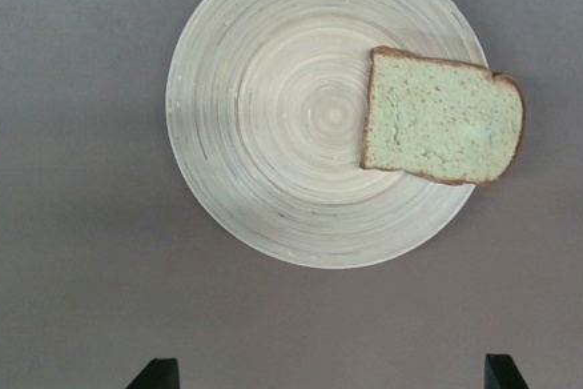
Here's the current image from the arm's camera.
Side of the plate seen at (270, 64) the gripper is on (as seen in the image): right
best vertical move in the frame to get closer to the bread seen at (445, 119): up
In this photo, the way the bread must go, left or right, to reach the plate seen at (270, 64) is left.
